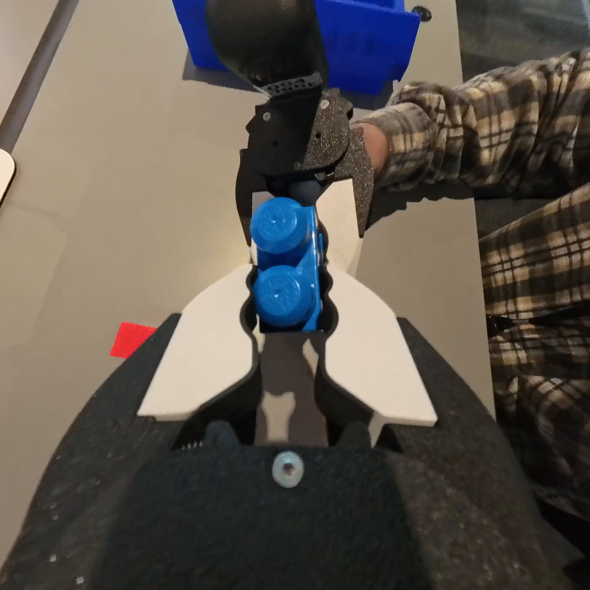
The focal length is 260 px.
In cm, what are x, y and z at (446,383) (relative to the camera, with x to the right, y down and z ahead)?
(4.1, 2.4, 7.2)

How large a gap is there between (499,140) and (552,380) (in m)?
0.277

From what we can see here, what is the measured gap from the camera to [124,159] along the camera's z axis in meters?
0.313

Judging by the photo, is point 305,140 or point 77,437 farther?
point 305,140

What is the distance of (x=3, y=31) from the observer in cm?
33.2

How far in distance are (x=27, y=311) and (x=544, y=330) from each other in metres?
0.575

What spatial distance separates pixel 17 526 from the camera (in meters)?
0.227

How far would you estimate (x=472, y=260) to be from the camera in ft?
1.104

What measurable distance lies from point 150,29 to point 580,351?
0.680 metres

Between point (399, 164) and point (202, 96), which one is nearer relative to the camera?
point (399, 164)

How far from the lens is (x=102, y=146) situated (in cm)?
31.3

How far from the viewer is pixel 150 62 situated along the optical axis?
34.9cm

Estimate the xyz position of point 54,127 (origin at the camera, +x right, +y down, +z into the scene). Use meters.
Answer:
(-0.294, -0.205, 0.311)

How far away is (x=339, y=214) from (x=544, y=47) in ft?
8.215

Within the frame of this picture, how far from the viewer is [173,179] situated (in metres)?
0.314

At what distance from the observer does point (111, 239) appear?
0.952 ft

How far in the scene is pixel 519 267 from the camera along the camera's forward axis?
348 millimetres

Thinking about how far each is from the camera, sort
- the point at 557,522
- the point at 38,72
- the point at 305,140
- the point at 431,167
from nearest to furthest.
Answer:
the point at 305,140 → the point at 431,167 → the point at 38,72 → the point at 557,522

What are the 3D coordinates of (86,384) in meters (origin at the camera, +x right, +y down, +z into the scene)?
(-0.204, 0.087, 0.257)

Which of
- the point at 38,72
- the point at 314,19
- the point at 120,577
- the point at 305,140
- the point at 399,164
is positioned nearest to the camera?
the point at 120,577

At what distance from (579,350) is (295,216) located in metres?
0.371

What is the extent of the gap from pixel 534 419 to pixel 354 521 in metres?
0.404

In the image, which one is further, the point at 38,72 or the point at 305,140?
the point at 38,72
